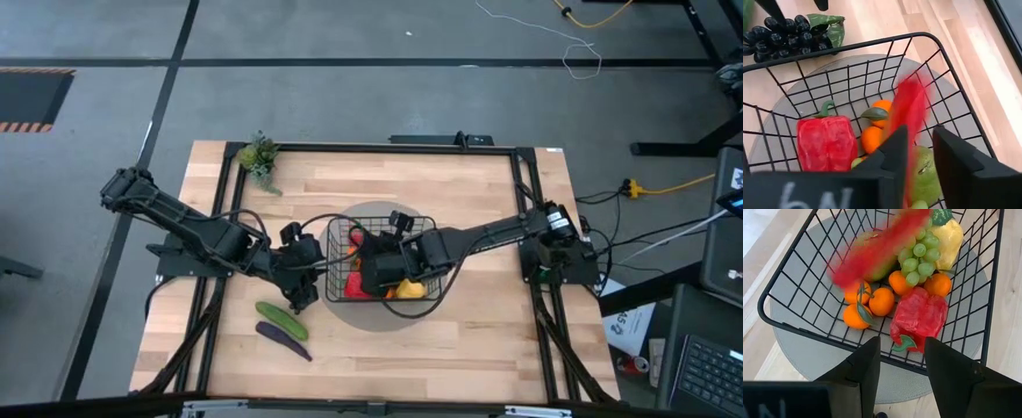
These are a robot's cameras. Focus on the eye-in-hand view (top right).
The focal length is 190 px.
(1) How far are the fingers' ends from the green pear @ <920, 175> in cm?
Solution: Distance is 12.5 centimeters.
